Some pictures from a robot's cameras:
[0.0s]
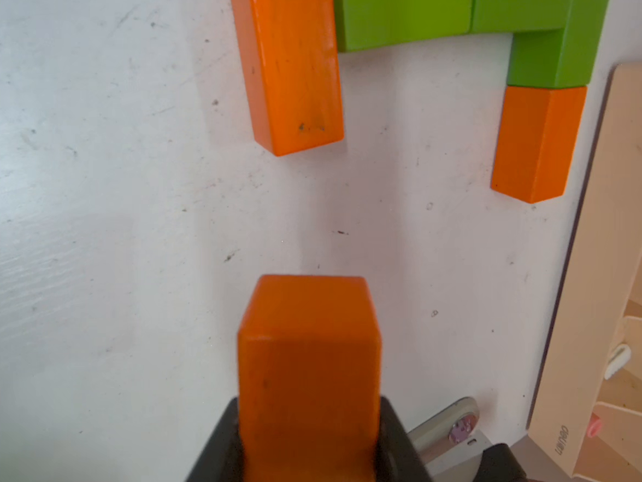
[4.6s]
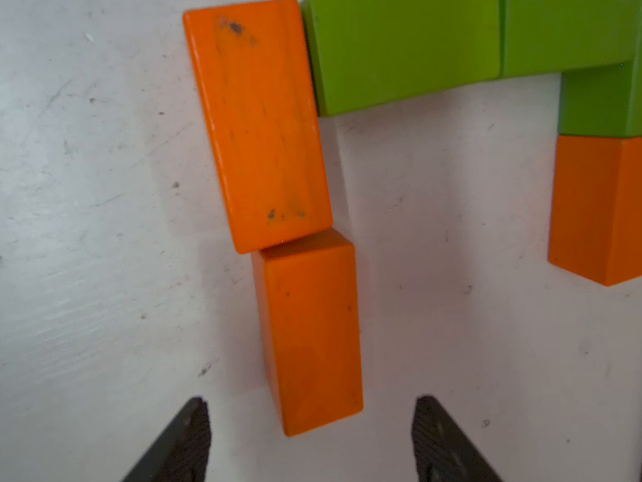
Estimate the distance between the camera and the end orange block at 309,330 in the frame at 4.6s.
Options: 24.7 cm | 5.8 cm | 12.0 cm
12.0 cm
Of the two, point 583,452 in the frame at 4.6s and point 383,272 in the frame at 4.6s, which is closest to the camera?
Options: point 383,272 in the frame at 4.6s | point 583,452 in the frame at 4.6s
point 383,272 in the frame at 4.6s
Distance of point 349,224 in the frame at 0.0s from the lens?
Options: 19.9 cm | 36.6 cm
19.9 cm
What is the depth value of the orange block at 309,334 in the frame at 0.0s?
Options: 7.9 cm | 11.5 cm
7.9 cm
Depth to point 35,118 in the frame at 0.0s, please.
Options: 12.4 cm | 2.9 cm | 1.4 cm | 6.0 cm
12.4 cm
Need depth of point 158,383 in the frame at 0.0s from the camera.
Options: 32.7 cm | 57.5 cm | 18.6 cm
18.6 cm
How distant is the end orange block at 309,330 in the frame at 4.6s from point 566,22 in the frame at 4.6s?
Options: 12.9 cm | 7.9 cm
12.9 cm
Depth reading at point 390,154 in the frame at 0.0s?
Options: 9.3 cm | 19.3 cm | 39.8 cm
19.3 cm
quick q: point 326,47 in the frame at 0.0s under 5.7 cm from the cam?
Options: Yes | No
No
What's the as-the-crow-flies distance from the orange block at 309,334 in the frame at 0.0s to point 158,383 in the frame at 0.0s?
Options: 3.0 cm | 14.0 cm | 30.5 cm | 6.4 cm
14.0 cm
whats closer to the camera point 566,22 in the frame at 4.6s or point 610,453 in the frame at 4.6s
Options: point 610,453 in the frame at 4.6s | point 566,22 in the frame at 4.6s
point 566,22 in the frame at 4.6s
